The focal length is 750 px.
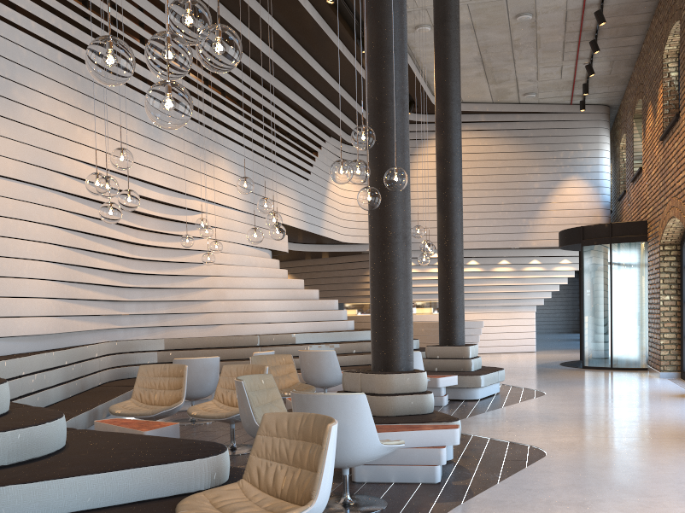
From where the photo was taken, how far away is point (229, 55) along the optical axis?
280 centimetres

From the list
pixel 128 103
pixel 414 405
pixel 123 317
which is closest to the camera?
pixel 414 405

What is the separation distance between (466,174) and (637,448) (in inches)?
516

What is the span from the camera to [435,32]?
11.1 metres

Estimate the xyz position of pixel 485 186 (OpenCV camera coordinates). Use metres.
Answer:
(3.53, -1.71, 18.82)

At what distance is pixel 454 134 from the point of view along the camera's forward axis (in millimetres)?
10908

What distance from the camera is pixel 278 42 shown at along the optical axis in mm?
12630

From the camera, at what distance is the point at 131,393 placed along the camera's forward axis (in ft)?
28.9

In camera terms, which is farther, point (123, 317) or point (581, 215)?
point (581, 215)

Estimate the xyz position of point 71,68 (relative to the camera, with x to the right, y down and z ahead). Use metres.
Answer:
(-2.79, -1.91, 8.08)

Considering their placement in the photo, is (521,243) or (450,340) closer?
(450,340)

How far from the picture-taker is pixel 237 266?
11676 mm

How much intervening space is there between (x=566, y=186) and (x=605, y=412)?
11116 mm

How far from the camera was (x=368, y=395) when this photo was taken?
627cm

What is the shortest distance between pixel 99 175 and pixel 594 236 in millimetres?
11047

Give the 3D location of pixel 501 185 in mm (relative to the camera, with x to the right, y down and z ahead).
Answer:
(3929, -1727, 18814)

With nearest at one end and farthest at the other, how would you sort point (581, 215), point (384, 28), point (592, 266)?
point (384, 28) < point (592, 266) < point (581, 215)

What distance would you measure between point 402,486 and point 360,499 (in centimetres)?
53

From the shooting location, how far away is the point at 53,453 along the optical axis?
3.78m

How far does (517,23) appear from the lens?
1353 centimetres

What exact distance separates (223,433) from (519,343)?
1374 centimetres

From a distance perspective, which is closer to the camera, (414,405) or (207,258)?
(414,405)

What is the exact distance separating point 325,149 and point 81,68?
926cm
